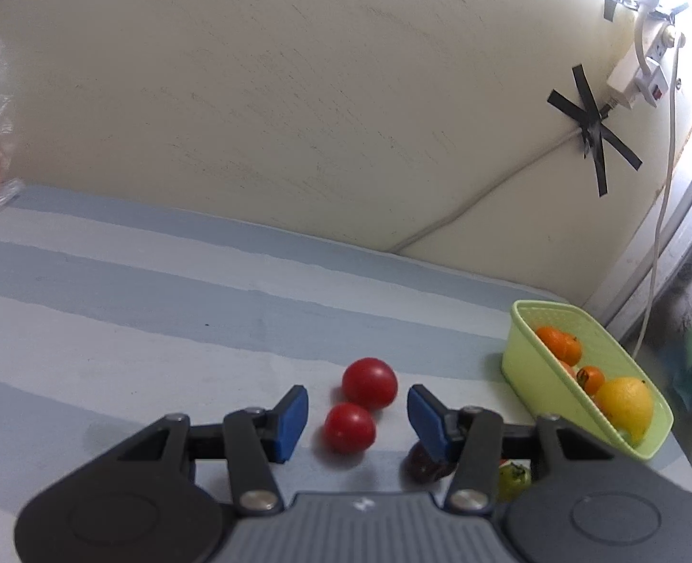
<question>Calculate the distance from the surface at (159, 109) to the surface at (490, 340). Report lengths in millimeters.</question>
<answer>377</answer>
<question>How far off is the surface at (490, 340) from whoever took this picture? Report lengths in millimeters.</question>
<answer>313</answer>
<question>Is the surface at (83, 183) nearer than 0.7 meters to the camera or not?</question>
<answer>yes</answer>
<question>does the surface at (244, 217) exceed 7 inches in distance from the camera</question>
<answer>yes</answer>
